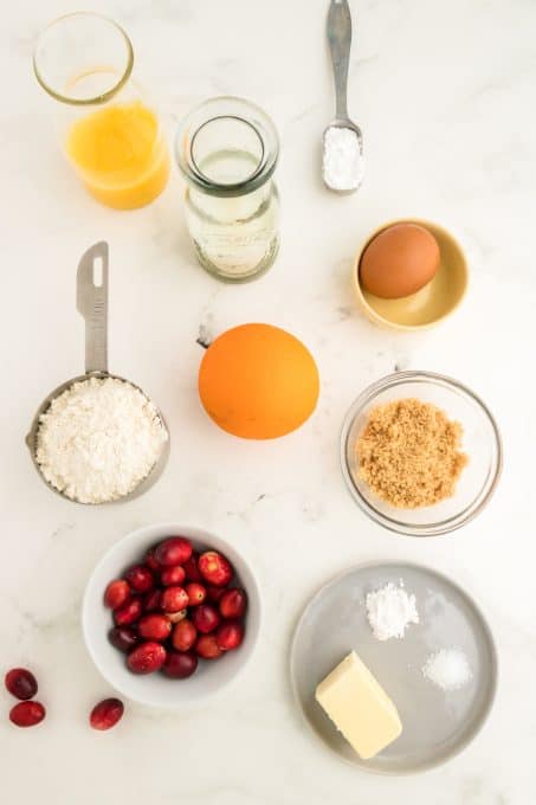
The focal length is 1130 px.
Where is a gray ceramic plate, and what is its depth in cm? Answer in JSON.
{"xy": [398, 664], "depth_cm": 77.1}
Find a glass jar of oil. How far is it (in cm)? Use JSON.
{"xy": [231, 187], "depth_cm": 67.5}
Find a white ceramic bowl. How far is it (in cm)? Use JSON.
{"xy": [157, 681], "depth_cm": 73.4}
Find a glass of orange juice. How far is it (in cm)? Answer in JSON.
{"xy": [102, 109], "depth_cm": 75.7}
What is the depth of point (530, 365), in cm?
79.7
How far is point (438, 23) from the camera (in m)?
0.818
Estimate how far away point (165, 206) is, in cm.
80.3
